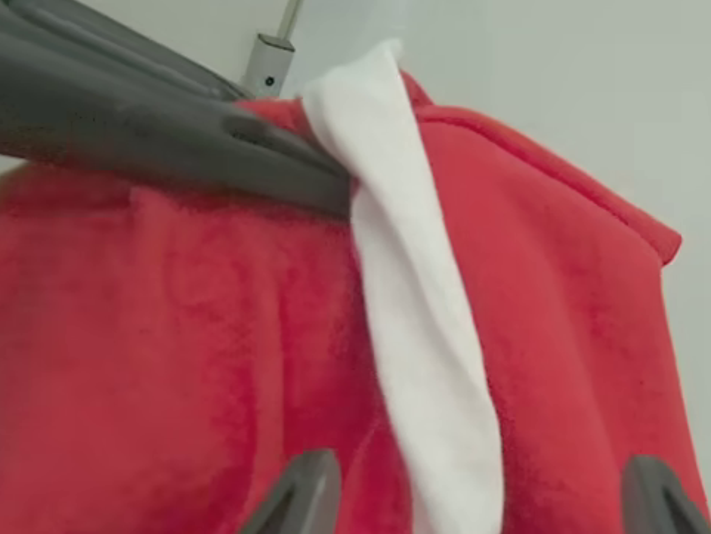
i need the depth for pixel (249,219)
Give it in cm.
Approximately 12.4 cm
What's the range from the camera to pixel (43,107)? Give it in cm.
Approximately 11.1 cm
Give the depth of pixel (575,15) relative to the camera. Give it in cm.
Approximately 63.4 cm
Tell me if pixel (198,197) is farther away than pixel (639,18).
No
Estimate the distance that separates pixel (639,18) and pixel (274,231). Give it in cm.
Approximately 55.5 cm
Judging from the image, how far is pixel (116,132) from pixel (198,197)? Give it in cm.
Approximately 1.5 cm
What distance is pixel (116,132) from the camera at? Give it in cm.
Approximately 11.4 cm
